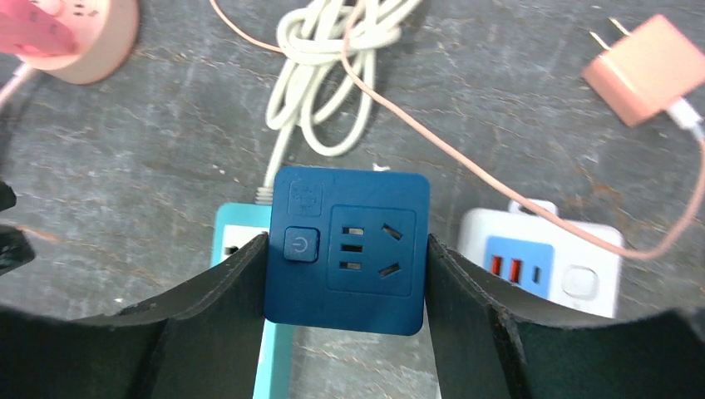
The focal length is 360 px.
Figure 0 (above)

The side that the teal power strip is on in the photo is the left.
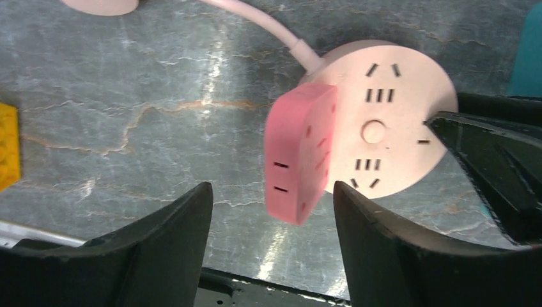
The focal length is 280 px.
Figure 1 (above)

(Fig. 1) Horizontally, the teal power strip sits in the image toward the right.
